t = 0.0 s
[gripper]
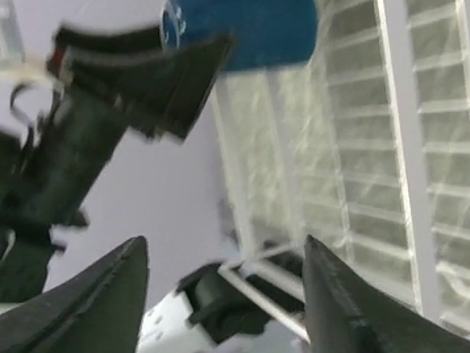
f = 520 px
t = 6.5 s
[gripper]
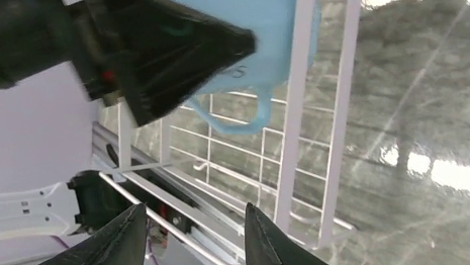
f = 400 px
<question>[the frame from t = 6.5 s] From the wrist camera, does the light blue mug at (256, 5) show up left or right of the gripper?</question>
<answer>right</answer>
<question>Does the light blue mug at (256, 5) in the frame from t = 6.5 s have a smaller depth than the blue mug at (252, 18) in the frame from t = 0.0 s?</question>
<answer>yes</answer>
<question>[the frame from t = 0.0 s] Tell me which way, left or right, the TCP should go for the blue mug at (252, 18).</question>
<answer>right</answer>
